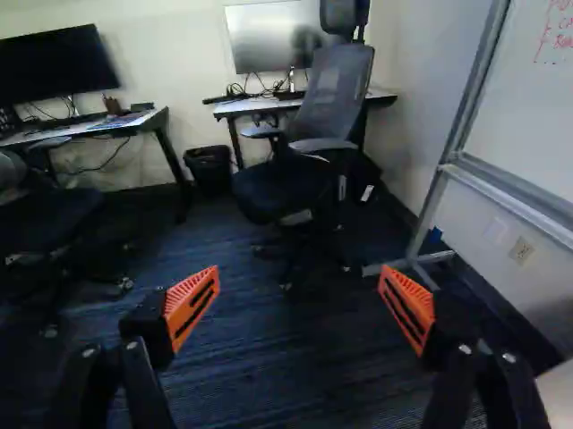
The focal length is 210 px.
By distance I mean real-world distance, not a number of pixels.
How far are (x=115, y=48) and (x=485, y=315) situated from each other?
105.86 inches

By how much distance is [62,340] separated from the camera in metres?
1.013

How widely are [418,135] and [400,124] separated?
0.662 feet

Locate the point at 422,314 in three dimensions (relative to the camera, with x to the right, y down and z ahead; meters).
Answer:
(0.074, 0.053, 0.122)

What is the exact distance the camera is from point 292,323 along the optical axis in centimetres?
103.5

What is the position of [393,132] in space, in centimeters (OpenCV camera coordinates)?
(74.3, -67.1, 159.0)

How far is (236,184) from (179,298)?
0.973 m

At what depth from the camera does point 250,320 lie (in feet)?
3.471

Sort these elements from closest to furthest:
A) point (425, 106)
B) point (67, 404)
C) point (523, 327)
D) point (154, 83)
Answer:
point (67, 404)
point (523, 327)
point (425, 106)
point (154, 83)

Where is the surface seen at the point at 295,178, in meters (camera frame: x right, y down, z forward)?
(0.010, -0.215, 1.038)

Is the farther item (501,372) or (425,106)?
(425,106)

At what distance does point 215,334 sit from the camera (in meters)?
1.013

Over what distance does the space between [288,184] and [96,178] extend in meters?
2.034

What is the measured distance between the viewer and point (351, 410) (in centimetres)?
77.0

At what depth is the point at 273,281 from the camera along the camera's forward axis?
1230 mm

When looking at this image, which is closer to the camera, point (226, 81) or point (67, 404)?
point (67, 404)

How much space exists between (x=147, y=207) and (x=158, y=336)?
219.2cm

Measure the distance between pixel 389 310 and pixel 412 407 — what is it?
0.379 meters

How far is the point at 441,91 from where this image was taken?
113.3 centimetres

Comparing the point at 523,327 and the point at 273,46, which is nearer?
the point at 523,327

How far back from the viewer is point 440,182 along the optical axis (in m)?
0.842

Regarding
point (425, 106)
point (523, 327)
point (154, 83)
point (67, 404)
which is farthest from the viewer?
point (154, 83)

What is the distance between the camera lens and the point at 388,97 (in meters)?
1.460
